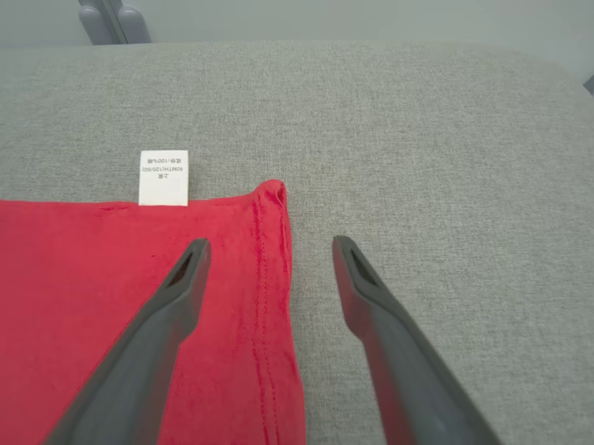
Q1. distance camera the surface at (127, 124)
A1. Roughly 19.5 cm

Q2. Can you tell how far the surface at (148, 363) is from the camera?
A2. Roughly 6.1 cm

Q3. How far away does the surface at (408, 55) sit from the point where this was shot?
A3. Roughly 26.5 cm

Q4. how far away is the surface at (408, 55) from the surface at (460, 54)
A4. Roughly 5.0 cm

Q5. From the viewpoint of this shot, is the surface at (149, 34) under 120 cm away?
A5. Yep

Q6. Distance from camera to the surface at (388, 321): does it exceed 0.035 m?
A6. Yep

